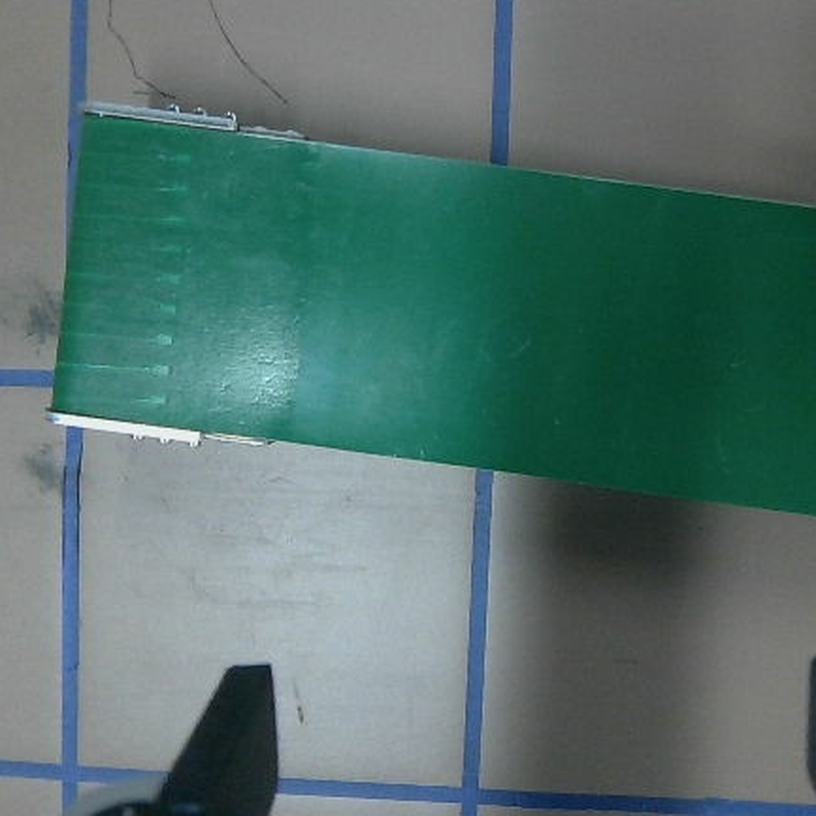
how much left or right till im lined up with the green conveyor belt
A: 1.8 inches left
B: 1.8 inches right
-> B
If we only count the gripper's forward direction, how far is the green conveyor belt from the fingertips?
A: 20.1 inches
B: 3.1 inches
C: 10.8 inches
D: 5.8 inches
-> C
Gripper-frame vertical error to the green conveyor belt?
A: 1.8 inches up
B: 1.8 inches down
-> A
